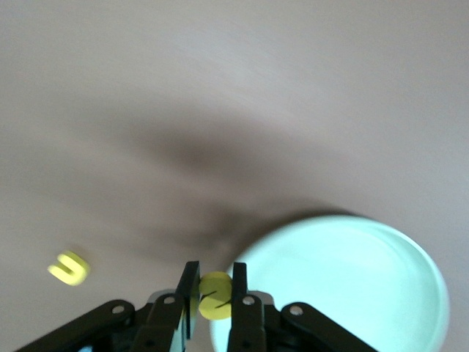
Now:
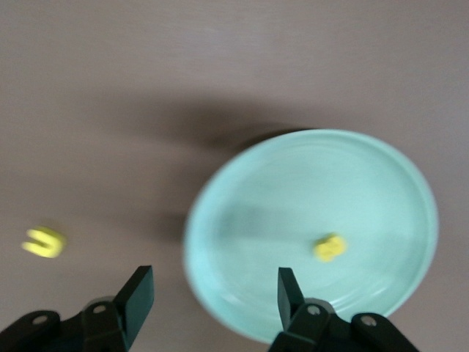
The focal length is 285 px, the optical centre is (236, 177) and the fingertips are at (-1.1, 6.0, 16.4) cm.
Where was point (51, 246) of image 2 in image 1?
[75, 273]
